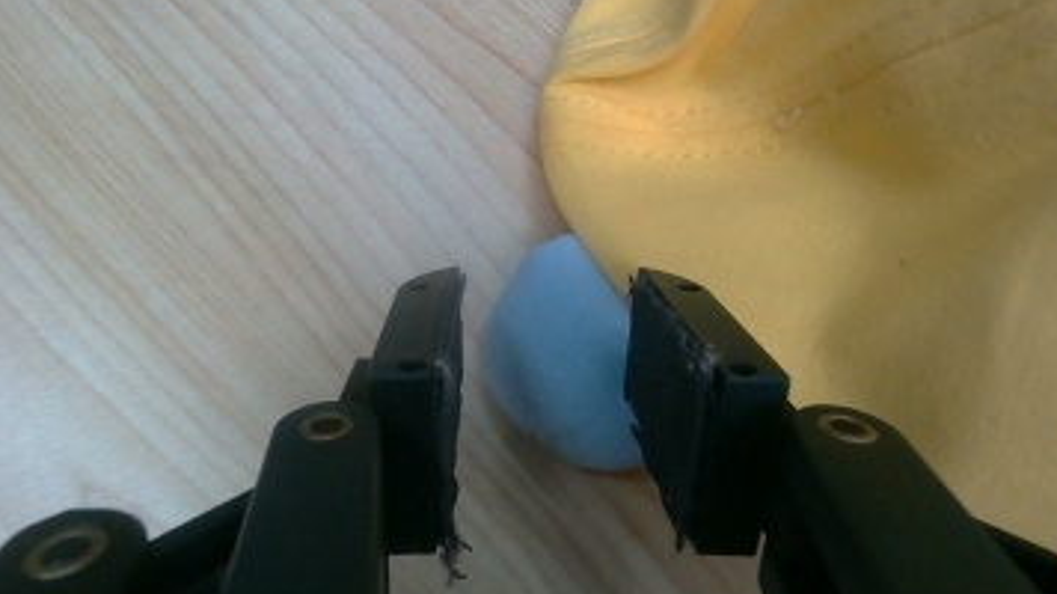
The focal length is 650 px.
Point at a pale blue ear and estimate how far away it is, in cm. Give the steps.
Position in the image: (559, 316)
Edge pixels: (549, 243), (568, 462)
Apparent span = sqrt((568 - 549)^2 + (462 - 243)^2) = 220 px
Physical span: about 4.2 cm
Depth = focal length * physical span / apparent span = 650 * 4.2 / 220 = 12.4 cm
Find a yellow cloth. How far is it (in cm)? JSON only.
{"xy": [826, 105], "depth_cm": 14.0}
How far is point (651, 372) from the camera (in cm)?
9.1
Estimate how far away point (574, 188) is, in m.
0.139
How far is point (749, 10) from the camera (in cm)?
14.2
